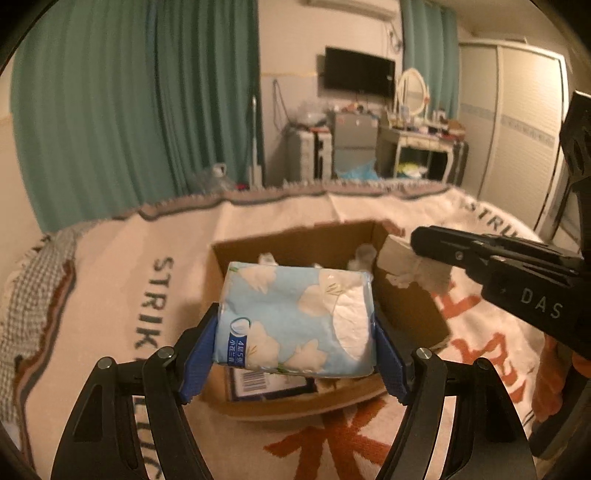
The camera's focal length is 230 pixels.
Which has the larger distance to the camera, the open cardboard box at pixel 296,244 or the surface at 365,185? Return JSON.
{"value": "surface at 365,185"}
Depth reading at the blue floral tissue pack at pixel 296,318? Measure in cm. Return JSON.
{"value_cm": 9.4}
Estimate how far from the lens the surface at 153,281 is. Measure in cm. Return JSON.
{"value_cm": 33.7}
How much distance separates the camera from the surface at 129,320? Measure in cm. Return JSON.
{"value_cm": 27.2}
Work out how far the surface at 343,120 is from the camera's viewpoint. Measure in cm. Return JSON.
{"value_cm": 153.4}
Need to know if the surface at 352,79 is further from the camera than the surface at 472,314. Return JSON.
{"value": true}
